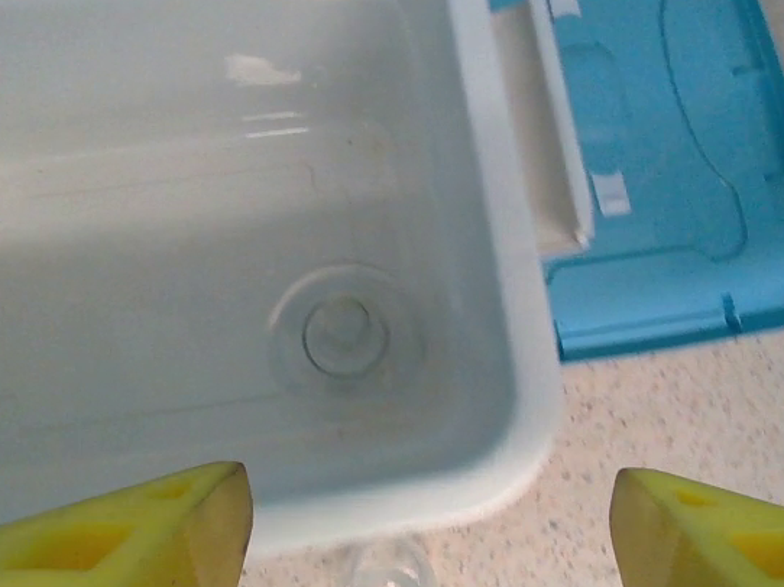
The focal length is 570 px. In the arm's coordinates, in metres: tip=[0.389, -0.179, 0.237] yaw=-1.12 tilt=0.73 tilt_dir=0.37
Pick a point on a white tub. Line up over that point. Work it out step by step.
White tub: pixel (530, 421)
Going straight down, the gripper lands at: (415, 476)
Error right in the image ≈ 0.030 m
Error up in the image ≈ 0.013 m
Image right, in the arm's axes = (cos(yaw), sin(yaw)) = (cos(-1.12), sin(-1.12)) = (0.436, -0.900)
Image up, in the arm's axes = (-sin(yaw), cos(yaw)) = (0.900, 0.436)
Move = error right × image right + error up × image up = 0.030 × (0.436, -0.900) + 0.013 × (0.900, 0.436) = (0.025, -0.021) m
Target = tip + move = (0.389, -0.179) + (0.025, -0.021) = (0.414, -0.200) m
Length of the move = √(0.025² + (-0.021)²) = 0.033 m
Already lined up (within 0.02 m)? 0.033 ≥ 0.02, so no
